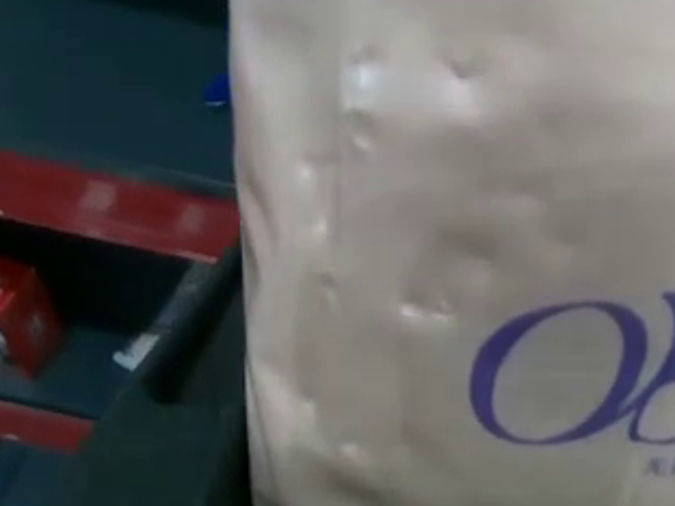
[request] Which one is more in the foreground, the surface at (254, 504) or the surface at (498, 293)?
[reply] Should be the surface at (498, 293).
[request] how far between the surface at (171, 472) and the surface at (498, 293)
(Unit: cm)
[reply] They're about 3.9 cm apart.
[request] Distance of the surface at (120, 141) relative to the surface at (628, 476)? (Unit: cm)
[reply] Roughly 40.0 cm.
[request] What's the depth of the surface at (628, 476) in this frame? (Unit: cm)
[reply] The depth is 6.7 cm.
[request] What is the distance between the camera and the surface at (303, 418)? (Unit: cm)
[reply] The camera is 7.4 cm from the surface at (303, 418).
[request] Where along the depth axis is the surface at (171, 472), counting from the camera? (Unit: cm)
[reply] Maybe 7.6 cm.
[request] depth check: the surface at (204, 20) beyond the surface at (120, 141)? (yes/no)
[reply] Yes
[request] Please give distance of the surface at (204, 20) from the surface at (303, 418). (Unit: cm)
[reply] Straight line: 46.6 cm.
